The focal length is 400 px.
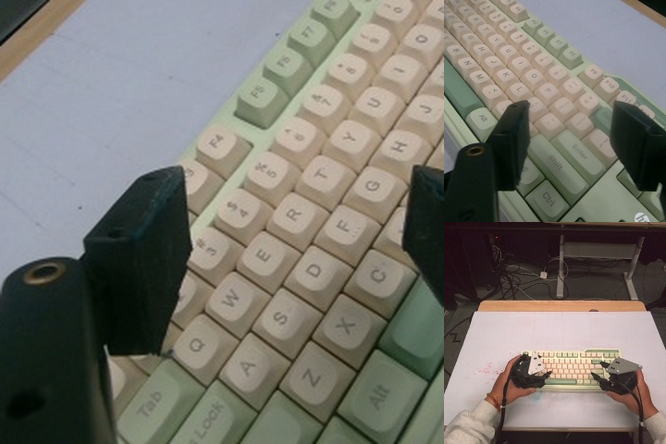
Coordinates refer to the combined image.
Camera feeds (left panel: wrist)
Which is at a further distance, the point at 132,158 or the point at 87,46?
the point at 87,46

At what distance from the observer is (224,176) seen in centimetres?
16.7

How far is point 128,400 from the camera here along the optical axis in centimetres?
13.9

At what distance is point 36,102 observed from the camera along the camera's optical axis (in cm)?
31.1

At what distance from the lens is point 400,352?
0.113 meters

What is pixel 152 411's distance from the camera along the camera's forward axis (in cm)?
13.2

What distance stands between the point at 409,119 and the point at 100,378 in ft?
0.448

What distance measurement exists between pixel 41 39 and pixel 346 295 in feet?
1.180

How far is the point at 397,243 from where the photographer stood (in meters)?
0.125

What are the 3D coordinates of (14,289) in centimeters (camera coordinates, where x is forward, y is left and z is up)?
(7.4, 3.5, -1.2)

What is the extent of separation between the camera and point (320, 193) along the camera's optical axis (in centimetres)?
14.5

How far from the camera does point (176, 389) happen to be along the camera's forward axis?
133 millimetres

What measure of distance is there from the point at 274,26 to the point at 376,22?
0.094 m

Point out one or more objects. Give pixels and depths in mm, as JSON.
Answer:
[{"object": "letter keys", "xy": [402, 84], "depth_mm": 152}]

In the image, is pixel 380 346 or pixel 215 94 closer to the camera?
pixel 380 346

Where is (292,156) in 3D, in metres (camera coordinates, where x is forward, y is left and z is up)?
(0.155, -0.028, 0.026)

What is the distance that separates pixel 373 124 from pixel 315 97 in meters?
0.027
